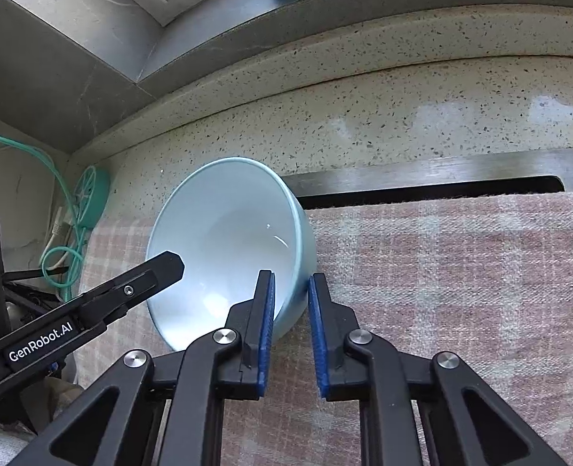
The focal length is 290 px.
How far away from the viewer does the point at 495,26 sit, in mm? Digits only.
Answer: 135
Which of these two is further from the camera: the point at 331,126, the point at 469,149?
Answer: point at 331,126
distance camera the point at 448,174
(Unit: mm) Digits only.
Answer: 170
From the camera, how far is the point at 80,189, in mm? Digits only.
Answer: 426
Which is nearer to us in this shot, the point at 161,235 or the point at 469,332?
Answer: point at 469,332
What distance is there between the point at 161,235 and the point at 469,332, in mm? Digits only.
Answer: 189
